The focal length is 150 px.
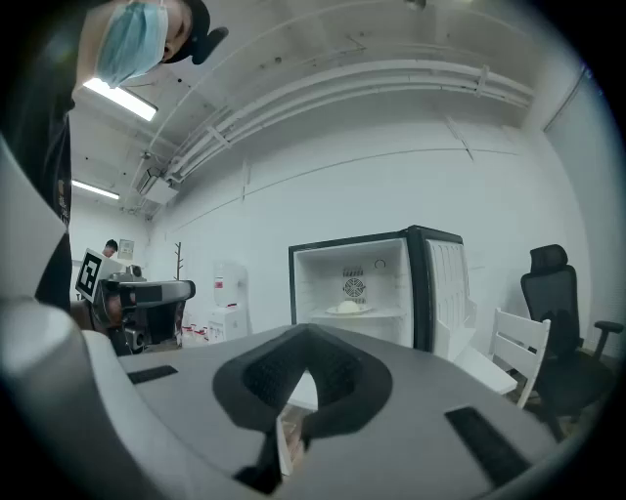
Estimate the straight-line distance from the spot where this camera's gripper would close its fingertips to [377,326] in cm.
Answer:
61.8

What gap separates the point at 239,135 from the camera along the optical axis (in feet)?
4.60

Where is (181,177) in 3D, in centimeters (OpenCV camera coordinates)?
(-213.1, -121.8, 184.4)

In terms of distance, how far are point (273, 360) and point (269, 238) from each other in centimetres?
141.2

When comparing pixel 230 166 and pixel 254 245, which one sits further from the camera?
pixel 230 166

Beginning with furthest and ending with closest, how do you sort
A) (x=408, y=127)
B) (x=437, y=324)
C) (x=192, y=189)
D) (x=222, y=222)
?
(x=192, y=189) > (x=222, y=222) > (x=408, y=127) > (x=437, y=324)

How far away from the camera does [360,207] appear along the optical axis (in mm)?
1169

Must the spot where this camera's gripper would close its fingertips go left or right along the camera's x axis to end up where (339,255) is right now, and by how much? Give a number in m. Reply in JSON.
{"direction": "right", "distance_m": 0.128}

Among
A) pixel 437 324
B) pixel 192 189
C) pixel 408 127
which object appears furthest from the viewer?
pixel 192 189

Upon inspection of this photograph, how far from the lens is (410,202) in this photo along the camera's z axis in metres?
1.03

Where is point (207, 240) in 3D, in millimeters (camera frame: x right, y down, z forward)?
(-1392, -132, 1786)

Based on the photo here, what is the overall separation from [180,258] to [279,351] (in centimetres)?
287.0

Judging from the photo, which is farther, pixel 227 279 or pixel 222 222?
pixel 222 222

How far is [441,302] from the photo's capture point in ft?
1.20

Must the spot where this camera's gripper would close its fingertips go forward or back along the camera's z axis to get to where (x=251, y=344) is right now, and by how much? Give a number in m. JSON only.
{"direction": "back", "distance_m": 0.032}

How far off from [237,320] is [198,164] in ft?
7.44

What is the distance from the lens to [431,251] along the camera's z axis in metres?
0.35

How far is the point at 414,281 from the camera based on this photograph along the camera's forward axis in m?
0.37

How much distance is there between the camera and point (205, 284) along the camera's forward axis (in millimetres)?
1669

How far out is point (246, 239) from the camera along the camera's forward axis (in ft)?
4.99

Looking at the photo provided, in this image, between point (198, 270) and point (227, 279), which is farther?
point (198, 270)

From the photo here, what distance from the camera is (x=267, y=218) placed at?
1.47 metres

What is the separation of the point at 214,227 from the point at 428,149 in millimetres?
2577

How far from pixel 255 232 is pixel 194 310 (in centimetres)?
149.2

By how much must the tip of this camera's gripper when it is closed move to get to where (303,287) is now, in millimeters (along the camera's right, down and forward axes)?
(-17, 91, 451)

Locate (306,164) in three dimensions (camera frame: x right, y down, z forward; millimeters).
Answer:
(-34, -889, 1400)

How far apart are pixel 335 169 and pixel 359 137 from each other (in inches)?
18.19
